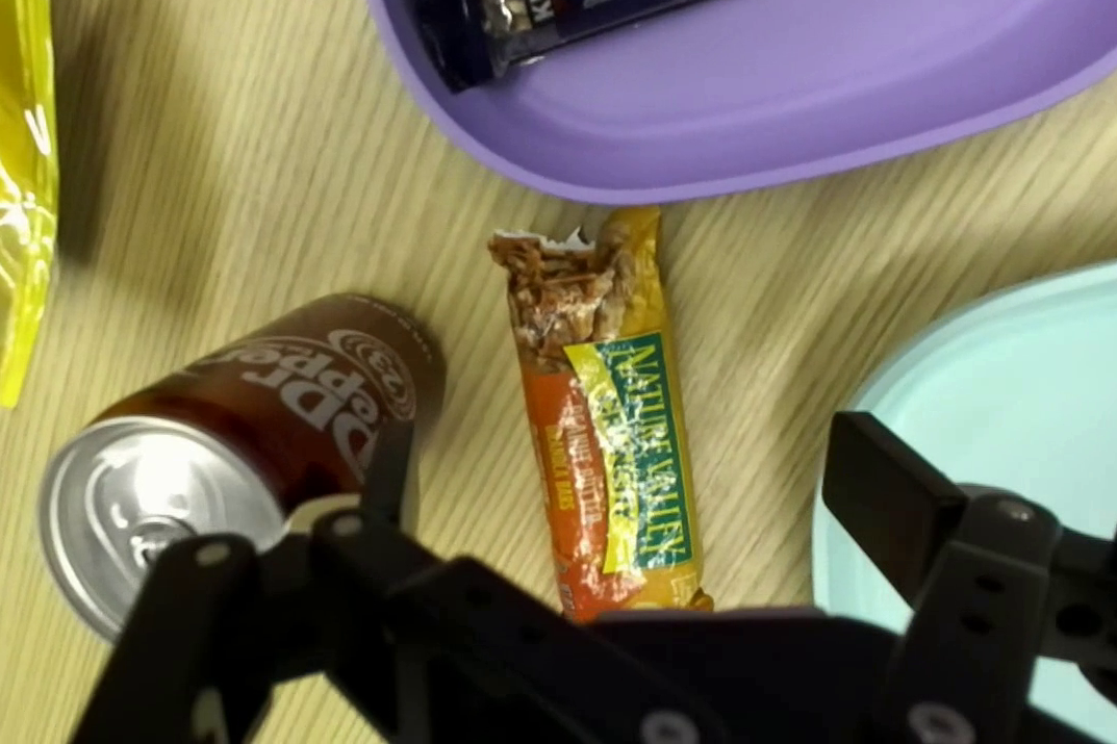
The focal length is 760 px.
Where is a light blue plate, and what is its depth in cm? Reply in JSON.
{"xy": [1003, 350], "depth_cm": 19.6}
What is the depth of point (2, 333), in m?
0.201
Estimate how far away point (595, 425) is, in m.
0.199
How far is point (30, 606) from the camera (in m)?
0.294
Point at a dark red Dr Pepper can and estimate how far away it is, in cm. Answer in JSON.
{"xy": [306, 402], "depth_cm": 15.9}
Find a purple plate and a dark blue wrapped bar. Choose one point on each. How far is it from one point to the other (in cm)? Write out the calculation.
Purple plate: pixel (690, 130), depth ≈ 19.5 cm
Dark blue wrapped bar: pixel (525, 32), depth ≈ 18.3 cm
Offset in the image plane ≈ 4.8 cm
Depth offset = 19.5 - 18.3 = 1.2 cm
Total distance = √(offset in the image plane² + depth offset²) = √(4.8² + 1.2²) = 4.9 cm
